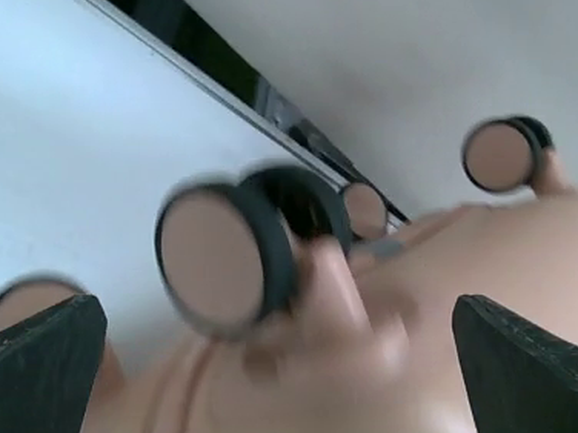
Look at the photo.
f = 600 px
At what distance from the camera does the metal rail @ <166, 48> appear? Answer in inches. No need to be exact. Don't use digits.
Eighteen inches
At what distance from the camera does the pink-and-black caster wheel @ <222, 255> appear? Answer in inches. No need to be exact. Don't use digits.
Seven inches
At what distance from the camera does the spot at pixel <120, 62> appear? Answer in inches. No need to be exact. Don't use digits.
Seventeen inches
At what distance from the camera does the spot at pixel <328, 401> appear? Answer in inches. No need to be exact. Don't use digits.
Eight inches
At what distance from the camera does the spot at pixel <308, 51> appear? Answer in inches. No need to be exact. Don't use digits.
Twenty inches
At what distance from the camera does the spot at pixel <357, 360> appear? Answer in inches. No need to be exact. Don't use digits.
Eight inches
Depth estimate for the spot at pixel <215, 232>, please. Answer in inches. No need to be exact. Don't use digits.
Seven inches
